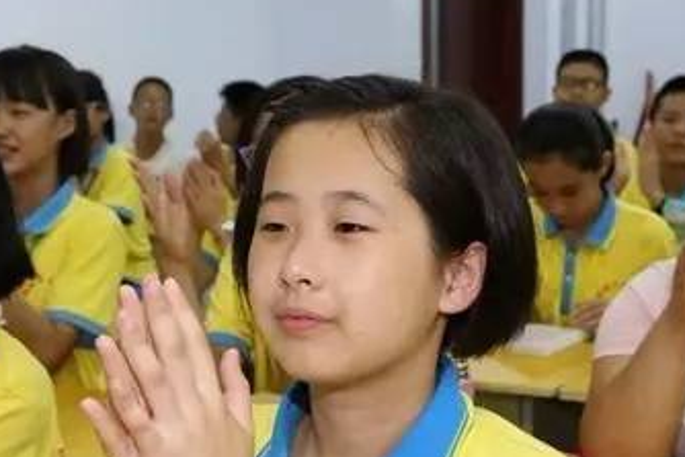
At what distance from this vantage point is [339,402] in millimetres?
1158

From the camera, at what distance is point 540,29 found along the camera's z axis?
8370 mm

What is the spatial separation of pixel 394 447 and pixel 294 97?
333mm

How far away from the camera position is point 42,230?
2917 mm

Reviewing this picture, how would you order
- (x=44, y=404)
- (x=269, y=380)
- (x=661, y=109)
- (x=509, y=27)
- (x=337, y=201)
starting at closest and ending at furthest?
(x=337, y=201), (x=44, y=404), (x=269, y=380), (x=661, y=109), (x=509, y=27)

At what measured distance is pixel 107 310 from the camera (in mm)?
2882

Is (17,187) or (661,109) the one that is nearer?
(17,187)

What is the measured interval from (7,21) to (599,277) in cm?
325

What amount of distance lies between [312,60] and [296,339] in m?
6.02

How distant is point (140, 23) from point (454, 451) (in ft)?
17.5

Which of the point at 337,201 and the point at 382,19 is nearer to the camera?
the point at 337,201

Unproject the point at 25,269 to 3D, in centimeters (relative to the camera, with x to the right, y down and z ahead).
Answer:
(-43, 6, 171)

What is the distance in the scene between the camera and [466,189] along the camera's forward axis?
1.09 metres

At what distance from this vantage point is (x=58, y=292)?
2840mm

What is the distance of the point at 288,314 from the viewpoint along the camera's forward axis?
1040mm

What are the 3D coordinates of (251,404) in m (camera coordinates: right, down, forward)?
(-0.07, 0.13, 0.90)

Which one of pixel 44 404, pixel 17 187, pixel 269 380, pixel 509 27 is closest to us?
pixel 44 404

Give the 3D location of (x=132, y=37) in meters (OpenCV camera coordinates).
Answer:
(-1.02, -0.92, 6.17)

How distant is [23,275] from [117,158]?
3084 mm

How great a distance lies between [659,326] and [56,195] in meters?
1.62

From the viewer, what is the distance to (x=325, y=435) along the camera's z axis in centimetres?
119

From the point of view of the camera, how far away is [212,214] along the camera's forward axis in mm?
3003

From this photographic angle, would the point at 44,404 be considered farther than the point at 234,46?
No
